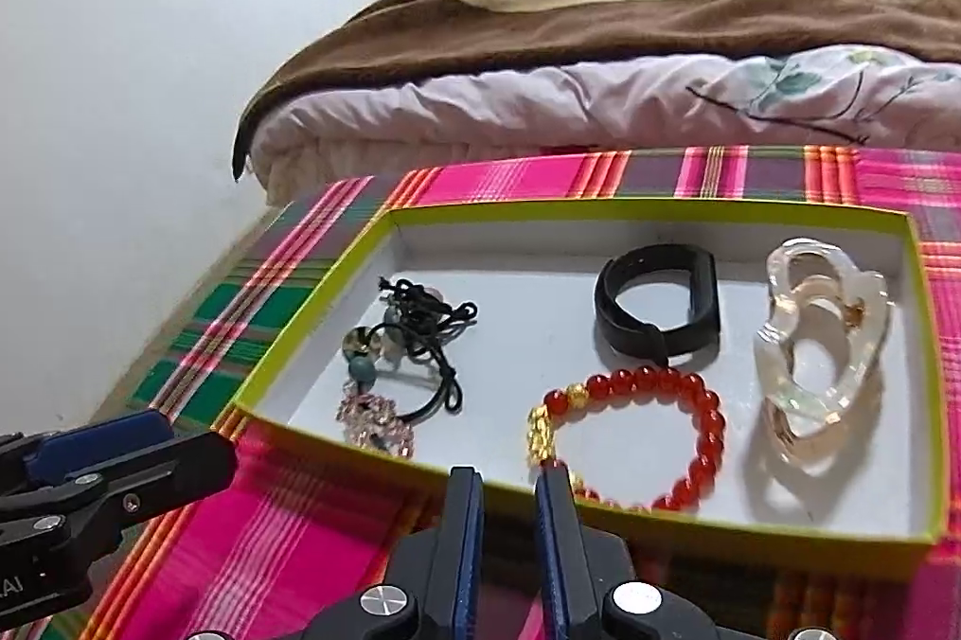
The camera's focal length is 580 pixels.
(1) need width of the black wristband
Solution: 5.2 cm
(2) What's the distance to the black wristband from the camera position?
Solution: 22.7 cm
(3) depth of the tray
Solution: 16.0 cm
